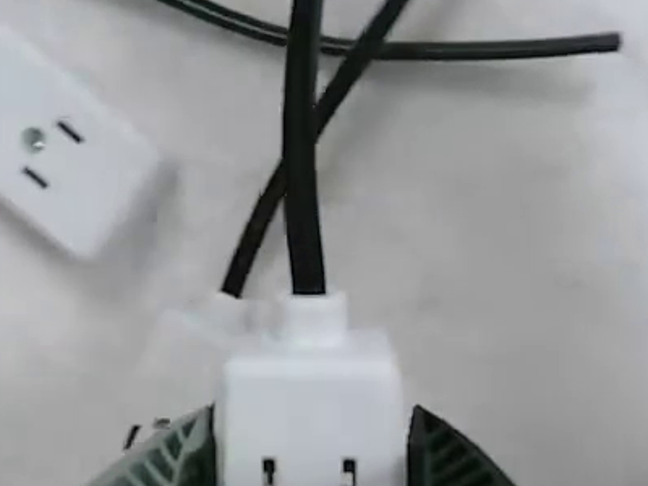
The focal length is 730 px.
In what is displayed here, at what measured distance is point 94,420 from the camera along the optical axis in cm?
19.6

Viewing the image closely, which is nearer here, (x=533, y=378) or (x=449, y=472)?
(x=449, y=472)

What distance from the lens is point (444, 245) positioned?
0.187 m

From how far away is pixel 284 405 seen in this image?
0.111m

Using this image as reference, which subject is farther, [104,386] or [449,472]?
[104,386]

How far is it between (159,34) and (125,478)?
0.116 metres

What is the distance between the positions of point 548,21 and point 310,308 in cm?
9.9

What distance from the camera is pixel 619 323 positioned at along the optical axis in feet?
0.625

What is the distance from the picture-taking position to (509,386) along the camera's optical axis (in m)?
0.194

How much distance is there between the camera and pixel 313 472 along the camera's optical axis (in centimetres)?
11.1

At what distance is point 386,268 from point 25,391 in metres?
0.103

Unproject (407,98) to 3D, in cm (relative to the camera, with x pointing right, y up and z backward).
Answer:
(2.0, 3.4, -18.0)

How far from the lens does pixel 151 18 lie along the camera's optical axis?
0.587 ft

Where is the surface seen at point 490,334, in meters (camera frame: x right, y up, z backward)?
(0.042, -0.024, -0.191)

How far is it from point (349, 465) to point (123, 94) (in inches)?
4.38

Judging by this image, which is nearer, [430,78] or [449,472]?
[449,472]

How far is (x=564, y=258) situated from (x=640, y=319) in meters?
0.025

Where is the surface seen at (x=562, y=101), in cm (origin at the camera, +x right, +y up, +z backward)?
(5.6, 3.3, -18.0)

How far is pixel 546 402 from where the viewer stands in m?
0.195

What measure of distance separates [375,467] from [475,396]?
0.292 ft

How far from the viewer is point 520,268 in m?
0.188
